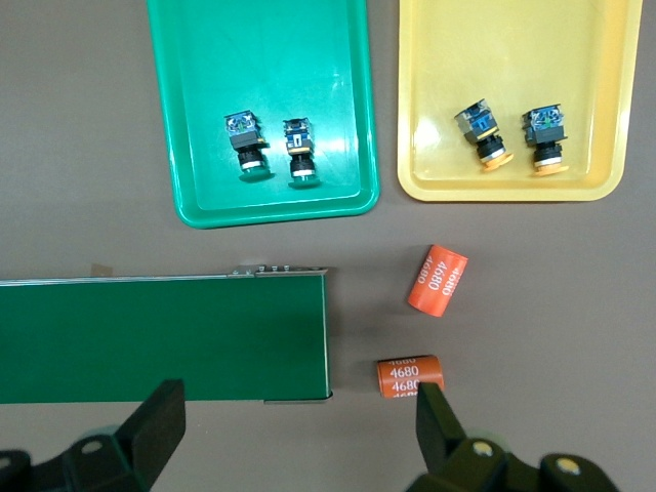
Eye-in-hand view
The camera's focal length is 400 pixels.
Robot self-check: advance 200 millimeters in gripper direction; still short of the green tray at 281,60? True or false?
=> True
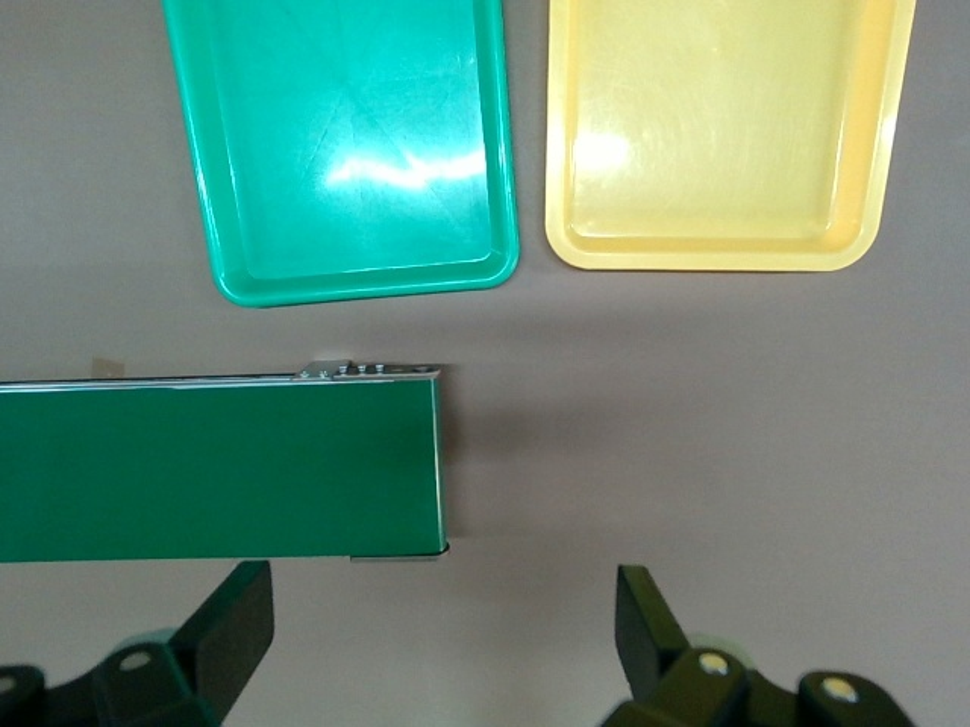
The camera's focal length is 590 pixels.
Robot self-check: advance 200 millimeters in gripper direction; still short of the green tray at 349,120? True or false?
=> True
